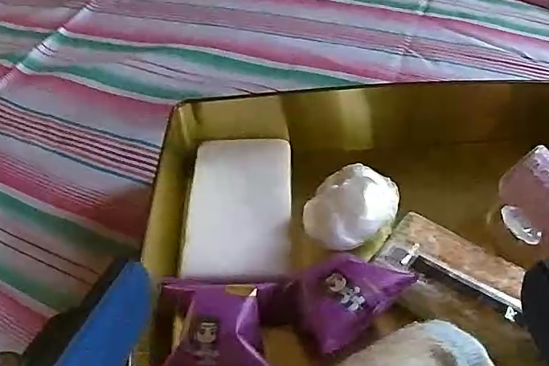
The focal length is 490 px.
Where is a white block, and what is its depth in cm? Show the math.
Position in the image: (240, 189)
Endpoints: (186, 210), (290, 210)
Span in the image = 290 - 186 = 104 px
Physical span ≈ 5.8 cm
Depth = focal length × physical span / span in the image = 490 × 5.8 / 104 = 27.3 cm
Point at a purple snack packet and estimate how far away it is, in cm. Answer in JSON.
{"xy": [338, 294], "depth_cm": 20.7}
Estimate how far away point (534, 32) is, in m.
0.45
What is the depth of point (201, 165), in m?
0.29
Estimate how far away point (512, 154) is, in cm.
32.6
